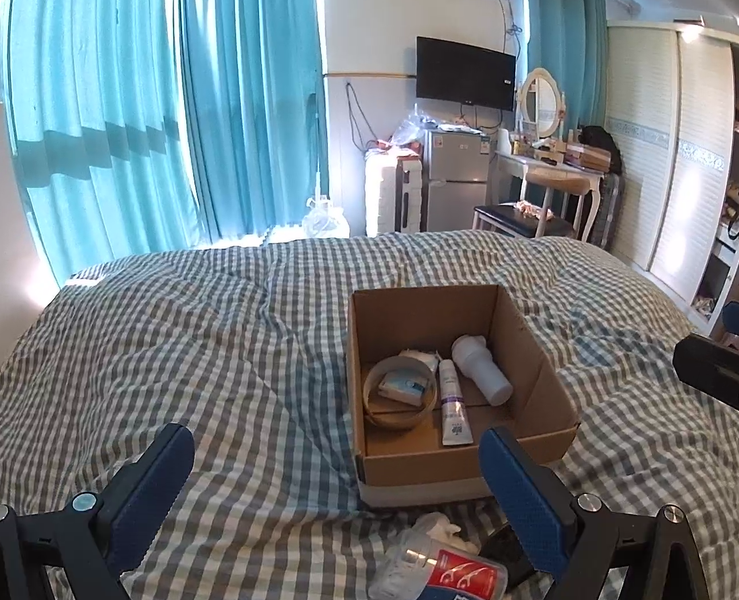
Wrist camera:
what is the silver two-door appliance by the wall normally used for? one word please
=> refrigeration
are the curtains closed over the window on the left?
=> yes, mostly closed
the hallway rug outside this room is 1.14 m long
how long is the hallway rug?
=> the hallway rug is 1.14 m long.
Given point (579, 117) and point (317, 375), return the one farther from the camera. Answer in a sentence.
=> Of point (579, 117) and point (317, 375), the one farther from the camera is point (579, 117).
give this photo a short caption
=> robot grippers over a sunlit bed
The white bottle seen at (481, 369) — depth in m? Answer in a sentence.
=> From where the picture was taken, the white bottle seen at (481, 369) is about 0.394 metres away.
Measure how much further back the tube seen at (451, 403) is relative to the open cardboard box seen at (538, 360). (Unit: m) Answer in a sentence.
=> Taking the open cardboard box seen at (538, 360) as the reference, the tube seen at (451, 403) is farther away by 0.060 metres.
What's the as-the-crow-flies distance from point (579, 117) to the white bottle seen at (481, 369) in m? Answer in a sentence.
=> The estimated distance from the white bottle seen at (481, 369) to point (579, 117) is 2.804 metres.
